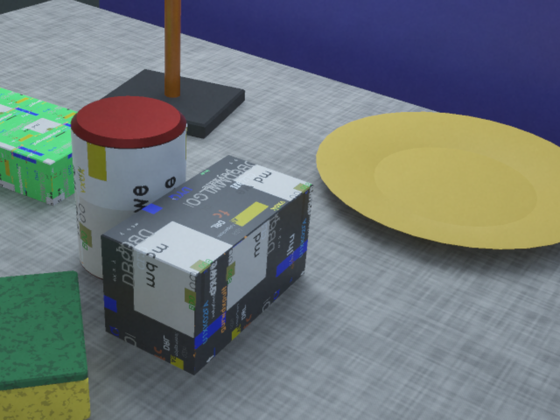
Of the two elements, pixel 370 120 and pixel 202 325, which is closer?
pixel 202 325

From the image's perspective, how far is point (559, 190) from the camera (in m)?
0.702

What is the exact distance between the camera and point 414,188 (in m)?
0.699

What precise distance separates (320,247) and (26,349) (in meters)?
0.244

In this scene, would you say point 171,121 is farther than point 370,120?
No

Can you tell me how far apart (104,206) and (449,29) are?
0.505 metres

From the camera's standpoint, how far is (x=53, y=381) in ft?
1.420

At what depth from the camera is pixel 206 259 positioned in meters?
0.467

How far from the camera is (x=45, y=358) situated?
44.3 cm

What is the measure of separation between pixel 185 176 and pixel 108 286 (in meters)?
0.096

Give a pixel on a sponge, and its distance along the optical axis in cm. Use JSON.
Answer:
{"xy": [26, 349], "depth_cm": 44.8}

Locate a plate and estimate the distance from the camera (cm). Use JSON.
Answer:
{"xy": [460, 180], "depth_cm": 71.7}

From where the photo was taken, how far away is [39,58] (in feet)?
2.968

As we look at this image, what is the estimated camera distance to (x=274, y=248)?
0.529m

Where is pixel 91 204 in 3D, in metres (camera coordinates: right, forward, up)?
(-0.121, 0.532, 0.004)

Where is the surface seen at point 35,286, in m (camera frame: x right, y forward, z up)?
(-0.146, 0.496, -0.046)

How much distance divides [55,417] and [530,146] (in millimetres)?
503

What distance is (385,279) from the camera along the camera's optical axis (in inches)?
23.19

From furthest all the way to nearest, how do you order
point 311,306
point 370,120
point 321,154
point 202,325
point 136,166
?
point 370,120 → point 321,154 → point 311,306 → point 136,166 → point 202,325
